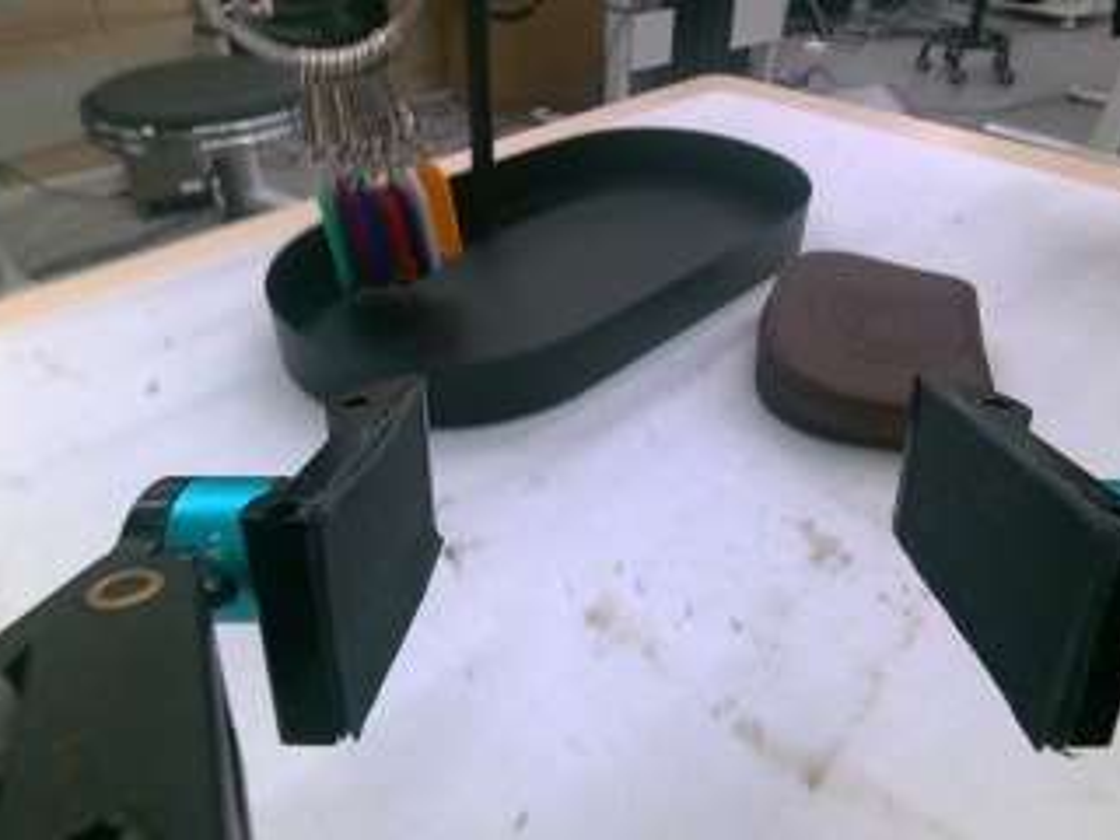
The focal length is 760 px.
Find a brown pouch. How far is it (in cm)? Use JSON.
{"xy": [869, 323], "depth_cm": 29.6}
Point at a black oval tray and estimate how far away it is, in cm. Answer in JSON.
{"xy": [645, 218], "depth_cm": 43.3}
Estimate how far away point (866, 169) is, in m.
0.503
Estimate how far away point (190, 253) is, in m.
0.425
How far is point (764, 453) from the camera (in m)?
0.276
